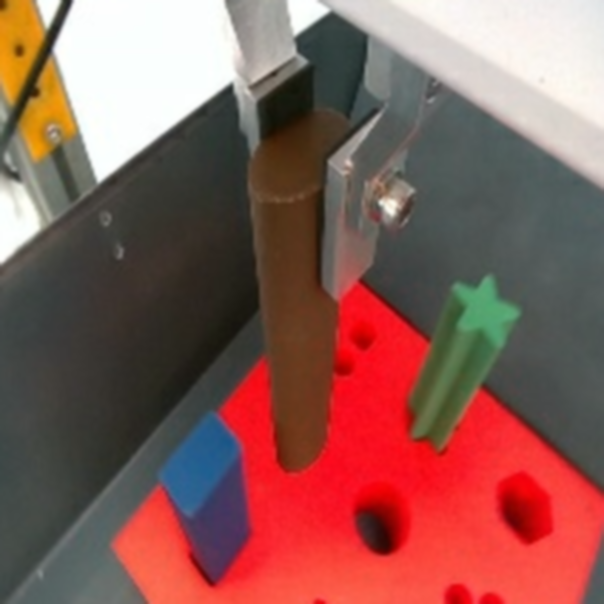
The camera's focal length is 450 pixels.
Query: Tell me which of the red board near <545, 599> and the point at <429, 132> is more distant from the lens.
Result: Between the red board near <545, 599> and the point at <429, 132>, the greater distance from the camera belongs to the point at <429, 132>.
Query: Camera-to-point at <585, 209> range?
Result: The distance from the camera to the point at <585, 209> is 34.2 cm.
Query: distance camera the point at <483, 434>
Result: From the look of it, the point at <483, 434> is 31.2 cm from the camera.
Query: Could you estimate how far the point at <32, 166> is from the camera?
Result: Seen from the camera, the point at <32, 166> lies at a depth of 28.4 cm.
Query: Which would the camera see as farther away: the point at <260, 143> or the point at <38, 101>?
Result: Comparing the point at <260, 143> with the point at <38, 101>, the object at greater depth is the point at <38, 101>.
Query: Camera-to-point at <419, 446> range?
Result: The distance from the camera to the point at <419, 446> comes out to 30.6 cm.
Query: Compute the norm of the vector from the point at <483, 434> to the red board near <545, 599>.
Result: The straight-line distance between the point at <483, 434> and the red board near <545, 599> is 8.3 cm.
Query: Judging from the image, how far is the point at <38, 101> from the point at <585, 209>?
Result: distance from the point at <38, 101> to the point at <585, 209> is roughly 38.5 cm
